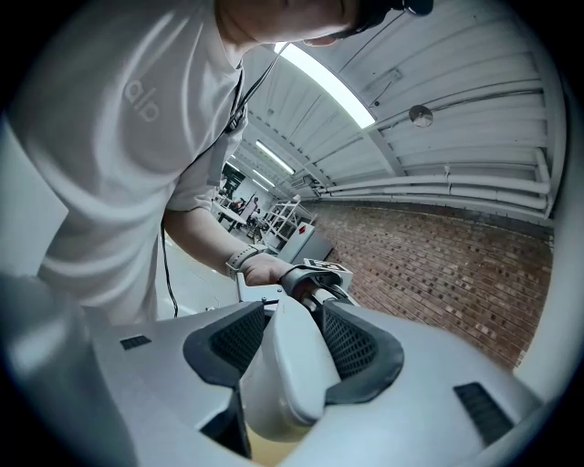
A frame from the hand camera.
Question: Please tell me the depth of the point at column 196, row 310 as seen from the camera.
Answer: 120.4 cm

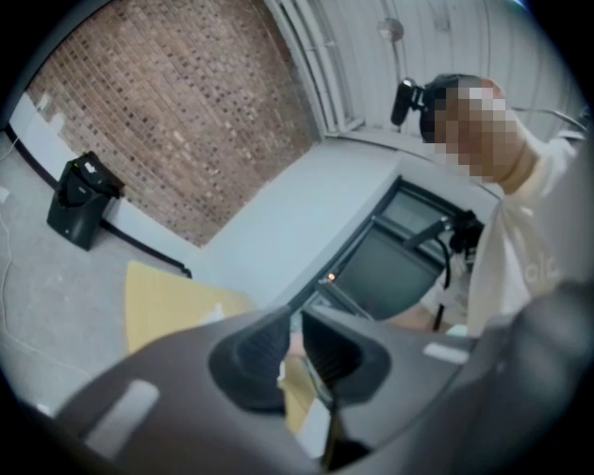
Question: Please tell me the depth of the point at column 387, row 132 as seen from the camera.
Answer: 132.9 cm

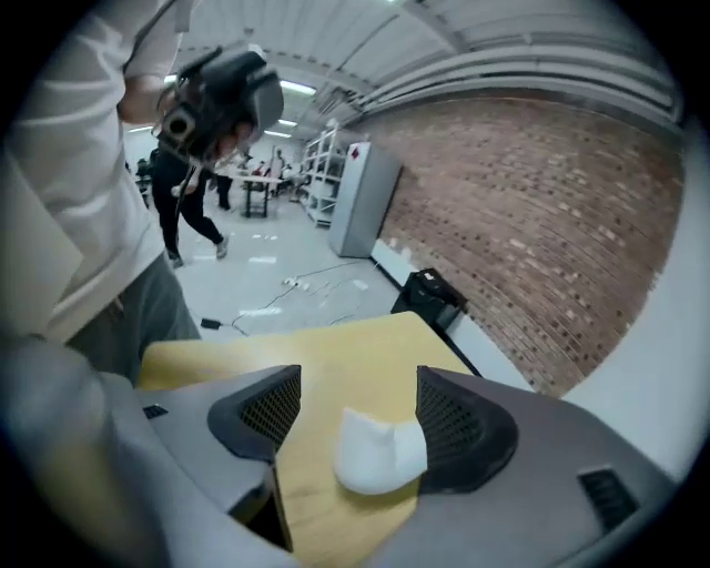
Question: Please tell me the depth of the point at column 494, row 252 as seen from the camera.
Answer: 117.6 cm

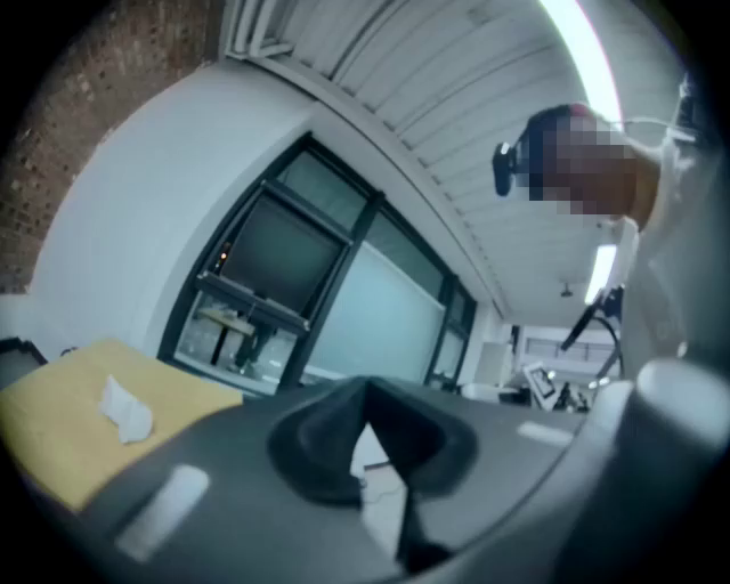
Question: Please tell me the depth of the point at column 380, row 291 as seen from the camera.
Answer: 175.9 cm

